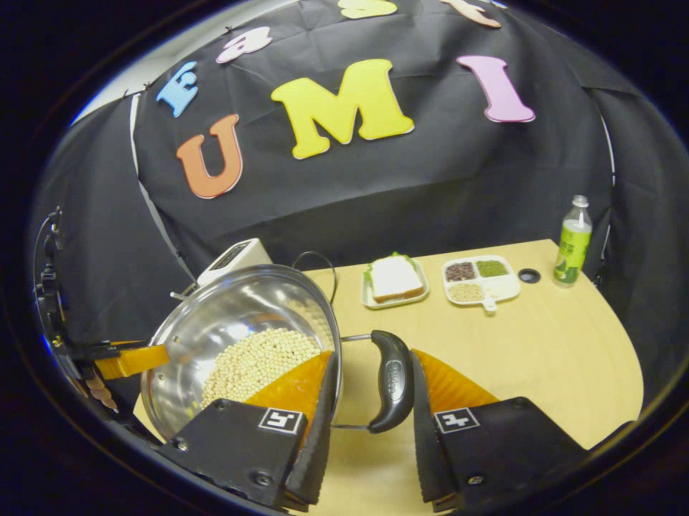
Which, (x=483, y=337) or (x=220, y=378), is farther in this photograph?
(x=483, y=337)

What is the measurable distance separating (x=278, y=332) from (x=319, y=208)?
1.730 ft

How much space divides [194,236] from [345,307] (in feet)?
2.43

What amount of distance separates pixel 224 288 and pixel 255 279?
0.172 ft

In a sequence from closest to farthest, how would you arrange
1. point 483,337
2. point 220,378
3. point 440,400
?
point 440,400 < point 220,378 < point 483,337

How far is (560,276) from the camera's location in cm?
31.4

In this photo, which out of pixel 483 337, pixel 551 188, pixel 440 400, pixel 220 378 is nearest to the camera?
pixel 440 400

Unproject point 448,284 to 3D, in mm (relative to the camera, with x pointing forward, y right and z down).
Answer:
(455, 222, 63)

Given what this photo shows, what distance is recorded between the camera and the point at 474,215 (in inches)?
24.33

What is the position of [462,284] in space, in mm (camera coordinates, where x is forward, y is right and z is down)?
(442, 249, 63)

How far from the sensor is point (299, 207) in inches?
27.86

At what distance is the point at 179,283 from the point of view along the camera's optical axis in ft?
2.75

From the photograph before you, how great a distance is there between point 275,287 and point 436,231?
1.893ft

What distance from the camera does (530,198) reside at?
531 mm

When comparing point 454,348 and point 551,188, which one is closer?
point 454,348

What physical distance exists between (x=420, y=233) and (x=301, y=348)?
1.906ft

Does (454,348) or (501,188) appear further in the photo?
(501,188)

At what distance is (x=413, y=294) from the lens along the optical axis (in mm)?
465

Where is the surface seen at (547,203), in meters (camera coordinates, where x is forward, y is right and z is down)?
(0.515, 0.651, -0.213)

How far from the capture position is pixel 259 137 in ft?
1.97

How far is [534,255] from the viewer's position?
44.2 cm

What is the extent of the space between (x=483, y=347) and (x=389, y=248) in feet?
1.58

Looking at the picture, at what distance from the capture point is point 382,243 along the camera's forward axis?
2.384ft
